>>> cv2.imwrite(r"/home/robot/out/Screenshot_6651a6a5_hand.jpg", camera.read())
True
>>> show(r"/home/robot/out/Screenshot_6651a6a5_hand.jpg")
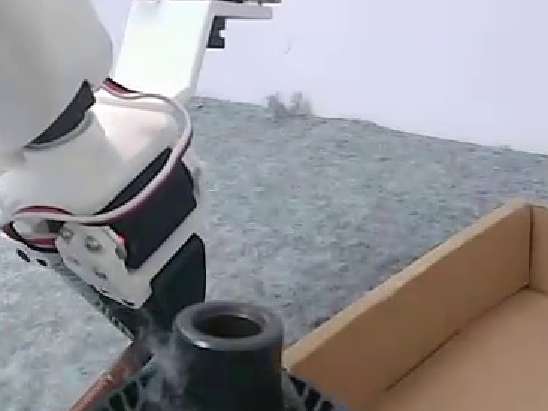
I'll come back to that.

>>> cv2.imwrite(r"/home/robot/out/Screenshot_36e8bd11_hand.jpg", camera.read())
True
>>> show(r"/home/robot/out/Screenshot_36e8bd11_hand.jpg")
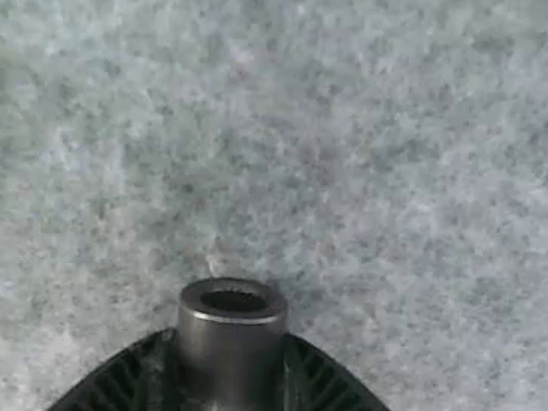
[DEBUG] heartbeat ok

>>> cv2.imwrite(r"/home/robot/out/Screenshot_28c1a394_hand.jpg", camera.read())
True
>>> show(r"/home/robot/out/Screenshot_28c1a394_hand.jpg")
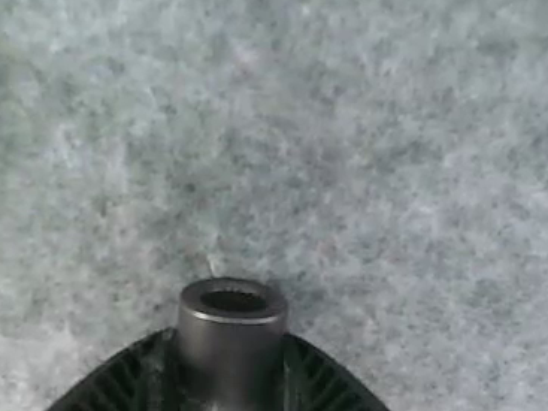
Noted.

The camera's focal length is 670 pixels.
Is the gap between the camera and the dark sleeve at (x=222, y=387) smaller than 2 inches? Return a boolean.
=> False
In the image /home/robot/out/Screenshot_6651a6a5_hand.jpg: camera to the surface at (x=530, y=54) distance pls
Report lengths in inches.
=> That's 15.5 inches.
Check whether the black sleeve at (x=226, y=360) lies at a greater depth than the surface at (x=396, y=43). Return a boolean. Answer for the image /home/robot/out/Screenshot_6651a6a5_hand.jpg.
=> False
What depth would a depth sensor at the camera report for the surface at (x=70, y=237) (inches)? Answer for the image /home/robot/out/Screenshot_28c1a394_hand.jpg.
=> It's roughly 4.6 inches from the lens.
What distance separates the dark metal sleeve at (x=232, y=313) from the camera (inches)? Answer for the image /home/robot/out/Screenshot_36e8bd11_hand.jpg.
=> 4.1 inches.
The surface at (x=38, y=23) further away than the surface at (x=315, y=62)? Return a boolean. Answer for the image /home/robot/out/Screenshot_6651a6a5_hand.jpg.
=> False
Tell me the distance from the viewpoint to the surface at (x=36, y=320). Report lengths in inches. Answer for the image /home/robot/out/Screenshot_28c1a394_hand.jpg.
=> Depth: 4.8 inches.
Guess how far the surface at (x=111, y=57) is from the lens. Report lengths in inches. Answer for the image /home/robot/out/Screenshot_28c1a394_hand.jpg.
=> The depth is 4.2 inches.
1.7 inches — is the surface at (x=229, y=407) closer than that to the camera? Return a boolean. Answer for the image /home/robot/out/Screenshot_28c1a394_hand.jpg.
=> False
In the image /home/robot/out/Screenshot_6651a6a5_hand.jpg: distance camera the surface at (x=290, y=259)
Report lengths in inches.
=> Roughly 12.6 inches from the viewpoint.
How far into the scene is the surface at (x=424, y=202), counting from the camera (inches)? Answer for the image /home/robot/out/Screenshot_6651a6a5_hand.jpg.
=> Its depth is about 14.3 inches.
